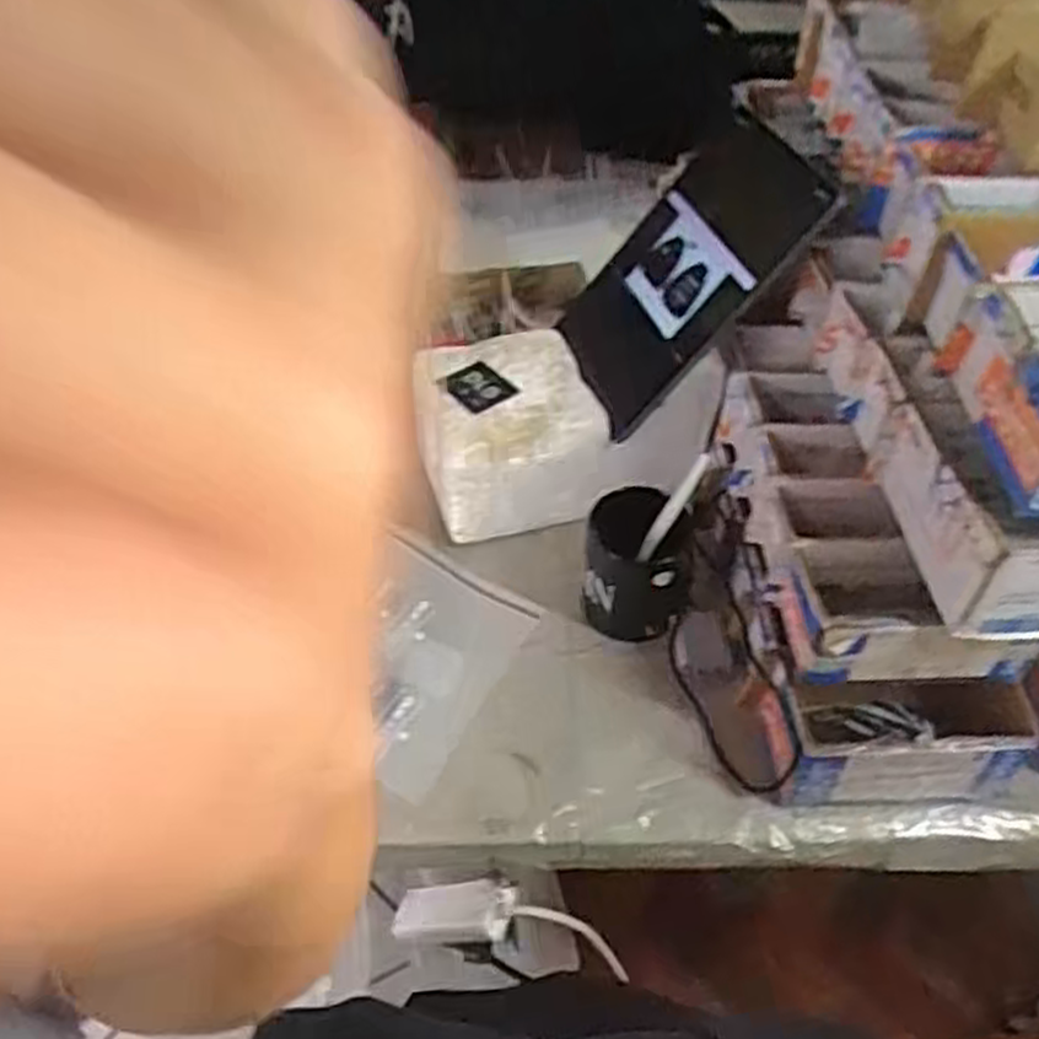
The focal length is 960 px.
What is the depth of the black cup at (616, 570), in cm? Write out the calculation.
Endpoints: (636, 485), (636, 642)
Actual size ≈ 12.3 cm
Size in the image = 642 - 485 = 157 px
Distance = focal length · actual size / size in the image = 960 · 12.3 / 157 = 75.2 cm
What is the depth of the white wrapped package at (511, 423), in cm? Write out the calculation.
Endpoints: (498, 336), (535, 530)
Actual size ≈ 17.2 cm
Size in the image = √((535 - 498)² + (530 - 336)²) = 197 px
Distance = focal length · actual size / size in the image = 960 · 17.2 / 197 = 83.8 cm
